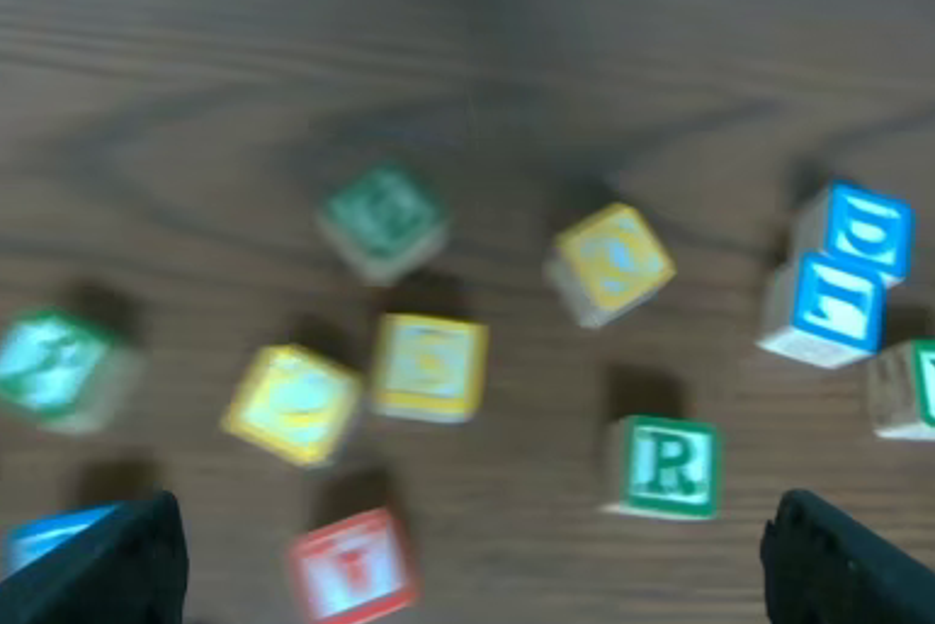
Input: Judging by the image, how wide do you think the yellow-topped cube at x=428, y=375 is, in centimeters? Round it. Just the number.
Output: 3
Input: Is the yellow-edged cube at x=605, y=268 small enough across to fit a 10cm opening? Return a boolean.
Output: True
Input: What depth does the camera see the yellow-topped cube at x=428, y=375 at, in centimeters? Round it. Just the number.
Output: 26
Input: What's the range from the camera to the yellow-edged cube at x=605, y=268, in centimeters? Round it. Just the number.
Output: 27
